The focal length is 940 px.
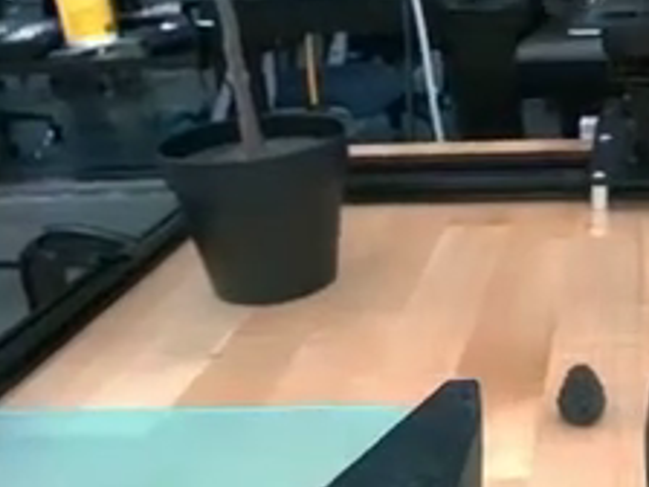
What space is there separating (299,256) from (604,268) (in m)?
0.20

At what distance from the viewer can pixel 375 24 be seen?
1.09m

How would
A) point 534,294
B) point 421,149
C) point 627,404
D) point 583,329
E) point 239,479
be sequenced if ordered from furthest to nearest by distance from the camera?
point 421,149
point 534,294
point 583,329
point 627,404
point 239,479

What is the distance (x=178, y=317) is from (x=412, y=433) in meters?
0.53

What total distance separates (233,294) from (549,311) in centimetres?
20.2

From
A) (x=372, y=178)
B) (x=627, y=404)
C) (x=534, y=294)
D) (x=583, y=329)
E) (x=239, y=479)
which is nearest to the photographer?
(x=239, y=479)

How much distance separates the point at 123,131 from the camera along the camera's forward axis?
3.84m

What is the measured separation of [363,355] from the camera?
0.53m

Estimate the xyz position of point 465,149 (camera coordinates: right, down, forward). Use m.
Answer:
(0.132, -0.088, 0.866)

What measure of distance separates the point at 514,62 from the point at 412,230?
427mm

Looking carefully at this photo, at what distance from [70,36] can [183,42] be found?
1.044 feet

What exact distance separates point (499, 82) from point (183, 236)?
48.7cm

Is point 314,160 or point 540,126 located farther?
point 540,126

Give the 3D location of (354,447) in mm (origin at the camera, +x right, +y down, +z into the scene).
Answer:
(12, 72, 330)

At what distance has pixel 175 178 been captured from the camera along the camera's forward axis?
58.9 centimetres

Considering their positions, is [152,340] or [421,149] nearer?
[152,340]

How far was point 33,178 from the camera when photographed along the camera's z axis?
3.99 metres

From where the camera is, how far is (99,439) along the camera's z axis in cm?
35.7

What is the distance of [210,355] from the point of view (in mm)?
554

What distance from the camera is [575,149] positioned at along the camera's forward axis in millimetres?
820

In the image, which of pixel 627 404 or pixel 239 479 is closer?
pixel 239 479

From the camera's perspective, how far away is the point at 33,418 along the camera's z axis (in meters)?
0.36

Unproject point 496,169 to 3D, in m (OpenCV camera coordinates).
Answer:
(0.145, -0.062, 0.774)
